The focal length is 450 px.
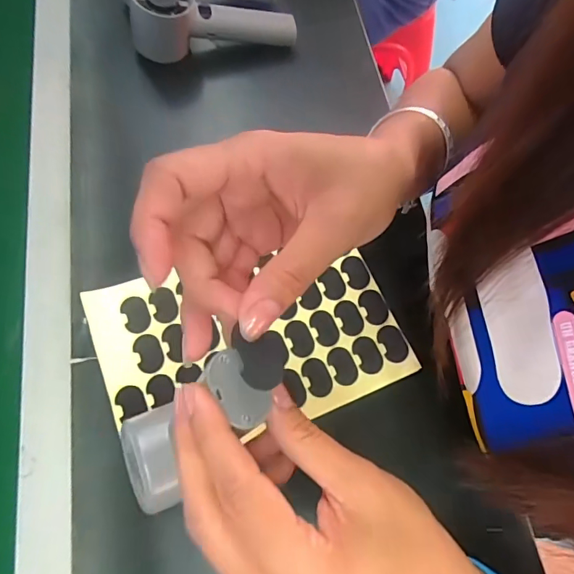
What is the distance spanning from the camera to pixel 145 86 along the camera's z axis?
44.3cm

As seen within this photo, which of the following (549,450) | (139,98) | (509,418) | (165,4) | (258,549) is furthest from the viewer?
(139,98)

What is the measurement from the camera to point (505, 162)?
20.3 cm

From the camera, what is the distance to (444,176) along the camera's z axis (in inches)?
10.49

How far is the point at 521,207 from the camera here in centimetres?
20.9

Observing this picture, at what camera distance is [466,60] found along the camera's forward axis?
331 millimetres

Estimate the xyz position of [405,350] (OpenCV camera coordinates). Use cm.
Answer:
(9.2, 4.9, 35.6)

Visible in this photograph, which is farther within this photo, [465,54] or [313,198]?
[465,54]

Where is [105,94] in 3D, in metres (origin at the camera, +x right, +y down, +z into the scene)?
(-0.177, -0.187, 0.431)

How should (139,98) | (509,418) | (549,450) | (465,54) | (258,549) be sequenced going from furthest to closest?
(139,98)
(465,54)
(509,418)
(549,450)
(258,549)

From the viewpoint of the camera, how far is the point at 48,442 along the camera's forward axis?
31.6 cm

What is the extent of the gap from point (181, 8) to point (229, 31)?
0.05 metres

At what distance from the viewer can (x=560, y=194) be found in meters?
0.20

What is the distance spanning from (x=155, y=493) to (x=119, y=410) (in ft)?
0.26

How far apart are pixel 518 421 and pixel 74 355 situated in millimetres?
288

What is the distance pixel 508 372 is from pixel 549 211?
0.08m

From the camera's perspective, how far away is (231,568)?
16.6 centimetres

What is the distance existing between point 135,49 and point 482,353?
410 mm

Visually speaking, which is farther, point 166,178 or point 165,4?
point 165,4

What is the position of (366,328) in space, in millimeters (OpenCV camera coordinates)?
(64, 33, 363)

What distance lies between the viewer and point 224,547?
167 millimetres

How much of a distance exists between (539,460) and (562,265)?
0.288 ft

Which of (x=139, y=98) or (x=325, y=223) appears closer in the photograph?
(x=325, y=223)
